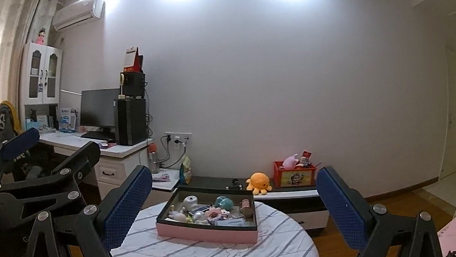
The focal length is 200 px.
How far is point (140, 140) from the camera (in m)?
1.52
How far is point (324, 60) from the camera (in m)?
1.64
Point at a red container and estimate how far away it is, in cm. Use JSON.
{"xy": [297, 177], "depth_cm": 147.1}
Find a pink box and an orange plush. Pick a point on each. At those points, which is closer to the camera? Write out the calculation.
Pink box: at (166, 228), depth ~ 45.4 cm
Orange plush: at (258, 182), depth ~ 140.1 cm
Compare the depths: 45.4 < 140.1
Closer to the camera: pink box
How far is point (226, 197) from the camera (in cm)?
63.2
